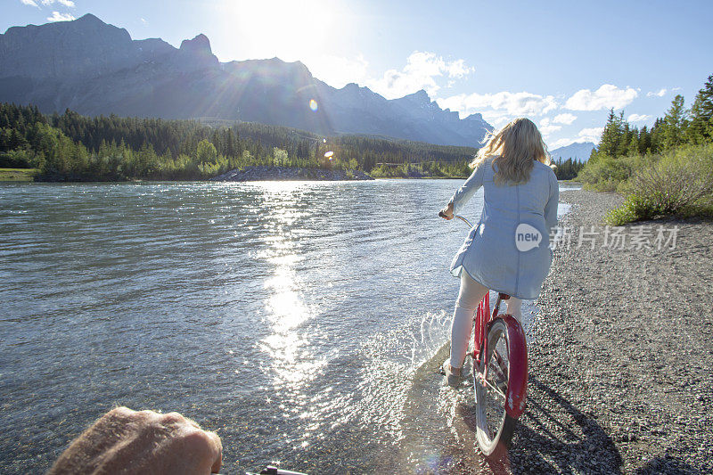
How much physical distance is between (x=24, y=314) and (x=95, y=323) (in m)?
1.72

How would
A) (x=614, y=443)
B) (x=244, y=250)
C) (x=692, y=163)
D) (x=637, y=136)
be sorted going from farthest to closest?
(x=637, y=136) → (x=692, y=163) → (x=244, y=250) → (x=614, y=443)

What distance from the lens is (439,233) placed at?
57.4 feet

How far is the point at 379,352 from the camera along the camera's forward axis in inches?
216

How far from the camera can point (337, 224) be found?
2053 centimetres

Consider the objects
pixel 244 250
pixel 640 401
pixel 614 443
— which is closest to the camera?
pixel 614 443

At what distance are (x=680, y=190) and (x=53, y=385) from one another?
2235 cm

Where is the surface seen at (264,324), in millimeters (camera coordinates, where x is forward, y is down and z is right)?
(6516, 1544, -1631)

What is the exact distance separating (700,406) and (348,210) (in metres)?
25.1

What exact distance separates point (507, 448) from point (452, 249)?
1083 centimetres

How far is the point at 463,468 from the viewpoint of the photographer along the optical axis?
130 inches

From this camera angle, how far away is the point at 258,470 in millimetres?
3252

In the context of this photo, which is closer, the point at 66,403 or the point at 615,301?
the point at 66,403

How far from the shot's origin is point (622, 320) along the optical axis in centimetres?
664

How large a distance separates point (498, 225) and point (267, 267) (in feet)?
27.2

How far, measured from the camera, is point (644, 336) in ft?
19.4

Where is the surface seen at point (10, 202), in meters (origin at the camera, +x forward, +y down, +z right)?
(32.00, -3.02, -30.06)

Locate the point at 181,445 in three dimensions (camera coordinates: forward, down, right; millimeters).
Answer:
(1349, 760, -641)

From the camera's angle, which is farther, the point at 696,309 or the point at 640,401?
the point at 696,309

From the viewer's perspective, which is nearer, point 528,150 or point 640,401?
point 528,150

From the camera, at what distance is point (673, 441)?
3.48 meters

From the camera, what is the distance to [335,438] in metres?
3.67

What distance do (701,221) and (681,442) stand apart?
16.4 meters
